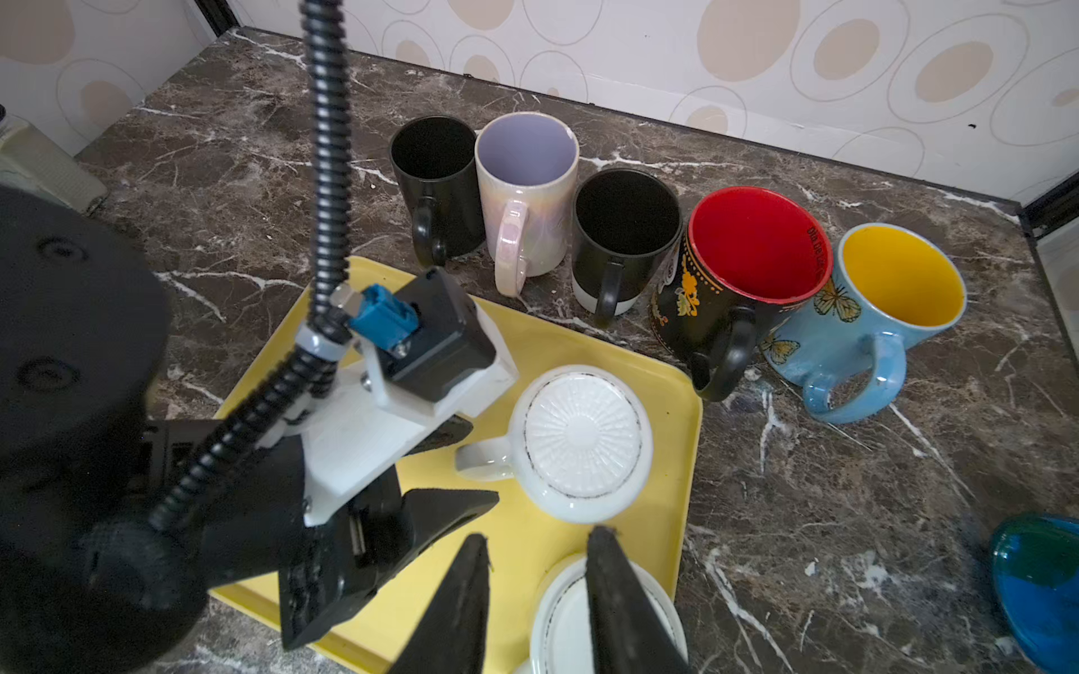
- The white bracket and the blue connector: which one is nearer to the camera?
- The blue connector, by the look of it.
